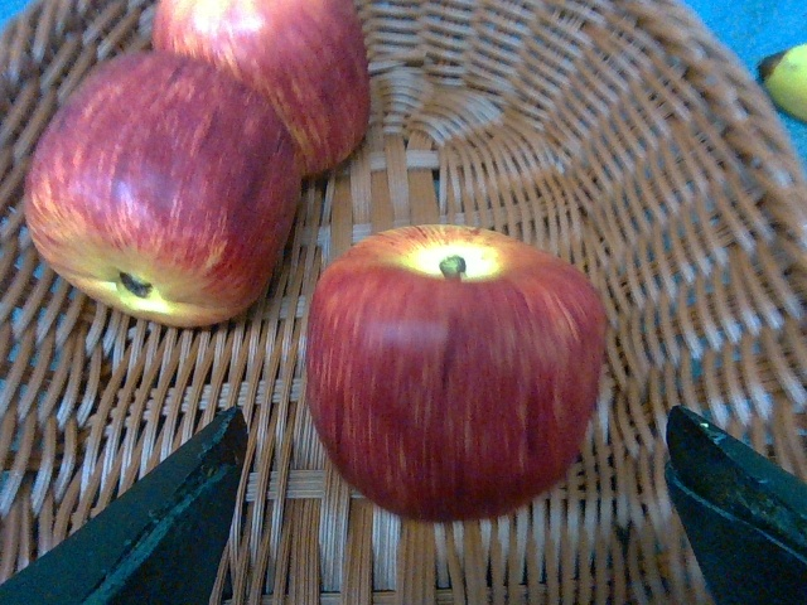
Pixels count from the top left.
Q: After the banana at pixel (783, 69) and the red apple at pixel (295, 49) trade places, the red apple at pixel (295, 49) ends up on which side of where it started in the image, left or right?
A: Right
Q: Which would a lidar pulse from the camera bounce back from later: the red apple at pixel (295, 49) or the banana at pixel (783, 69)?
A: The banana
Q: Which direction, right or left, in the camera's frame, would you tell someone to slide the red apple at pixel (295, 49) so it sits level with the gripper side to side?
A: Right
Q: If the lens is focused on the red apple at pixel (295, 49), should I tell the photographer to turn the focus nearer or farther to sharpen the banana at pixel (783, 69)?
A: Farther
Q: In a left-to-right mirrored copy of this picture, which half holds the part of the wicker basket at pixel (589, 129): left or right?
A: Left
